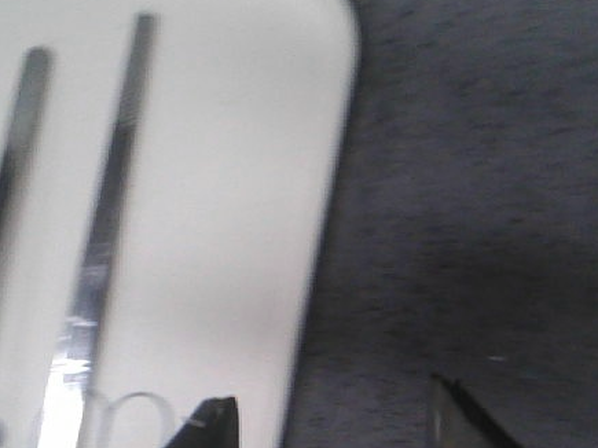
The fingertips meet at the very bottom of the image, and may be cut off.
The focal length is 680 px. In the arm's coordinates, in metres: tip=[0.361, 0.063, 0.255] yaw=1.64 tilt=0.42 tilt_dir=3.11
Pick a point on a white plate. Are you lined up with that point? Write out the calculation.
White plate: at (250, 76)
Going straight down, the gripper lands at: (323, 367)
Error right in the picture ≈ -0.024 m
Error up in the picture ≈ 0.109 m
Picture right, in the arm's axes = (cos(yaw), sin(yaw)) = (cos(1.64), sin(1.64)) = (-0.069, 0.998)
Picture up, in the arm's axes = (-sin(yaw), cos(yaw)) = (-0.998, -0.069)
Move = error right × picture right + error up × picture up = -0.024 × (-0.069, 0.998) + 0.109 × (-0.998, -0.069) = (-0.107, -0.031) m
Target = tip + move = (0.361, 0.063) + (-0.107, -0.031) = (0.254, 0.032) m
Distance to move = √((-0.107)² + (-0.031)²) = 0.111 m
Lined up (within 0.02 m)? 0.111 ≥ 0.02, so no
